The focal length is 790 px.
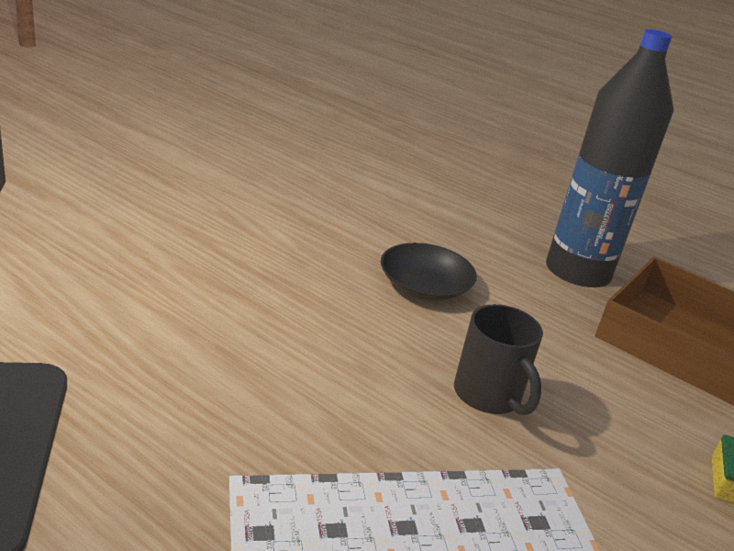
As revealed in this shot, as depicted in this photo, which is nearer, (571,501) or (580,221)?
(571,501)

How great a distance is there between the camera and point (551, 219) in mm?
1165

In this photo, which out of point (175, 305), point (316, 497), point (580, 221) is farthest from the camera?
point (580, 221)

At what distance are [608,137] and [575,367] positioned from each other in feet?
0.886

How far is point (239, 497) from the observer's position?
0.642m

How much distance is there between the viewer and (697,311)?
98.5cm

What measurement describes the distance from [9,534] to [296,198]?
0.625 metres

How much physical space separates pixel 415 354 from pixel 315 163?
18.30 inches

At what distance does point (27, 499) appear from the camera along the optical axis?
23.55 inches

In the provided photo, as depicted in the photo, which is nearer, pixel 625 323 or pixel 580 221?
pixel 625 323

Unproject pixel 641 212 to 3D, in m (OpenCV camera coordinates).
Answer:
(0.426, -0.097, 1.231)

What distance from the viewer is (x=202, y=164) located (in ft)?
3.759

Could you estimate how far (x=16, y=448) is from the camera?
638mm

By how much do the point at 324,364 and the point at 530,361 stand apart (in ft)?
0.676

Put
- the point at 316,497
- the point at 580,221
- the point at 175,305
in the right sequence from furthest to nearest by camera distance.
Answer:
the point at 580,221 → the point at 175,305 → the point at 316,497

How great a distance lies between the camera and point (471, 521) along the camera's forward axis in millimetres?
656

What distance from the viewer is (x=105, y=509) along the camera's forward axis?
0.613 metres

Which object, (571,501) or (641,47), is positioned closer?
(571,501)

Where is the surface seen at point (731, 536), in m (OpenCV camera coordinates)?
(0.314, 0.225, 0.685)

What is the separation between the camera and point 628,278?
3.431 feet

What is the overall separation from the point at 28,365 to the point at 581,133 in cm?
110.7

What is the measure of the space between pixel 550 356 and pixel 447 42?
3.984ft

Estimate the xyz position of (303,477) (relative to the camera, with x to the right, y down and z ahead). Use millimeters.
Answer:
(-54, 170, 670)
